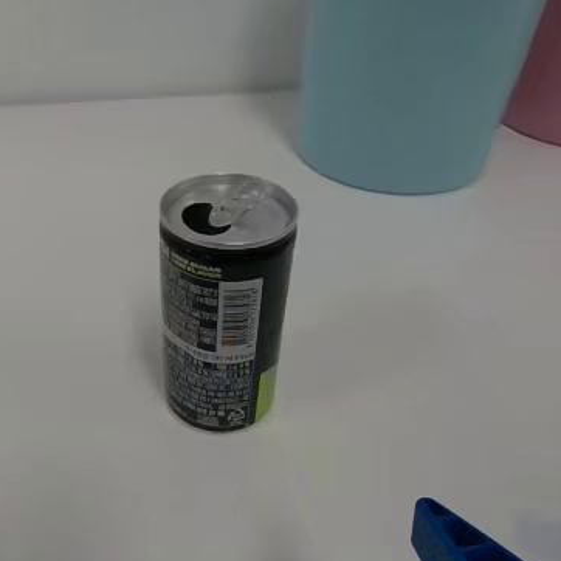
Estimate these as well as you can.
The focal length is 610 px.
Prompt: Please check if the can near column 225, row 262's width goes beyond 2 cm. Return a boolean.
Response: True

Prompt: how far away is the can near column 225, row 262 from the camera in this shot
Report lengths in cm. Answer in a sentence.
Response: Seen from the camera, the can near column 225, row 262 lies at a depth of 21.5 cm.

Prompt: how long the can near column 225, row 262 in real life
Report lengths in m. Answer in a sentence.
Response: At its longest, the can near column 225, row 262 measures roughly 0.111 m.

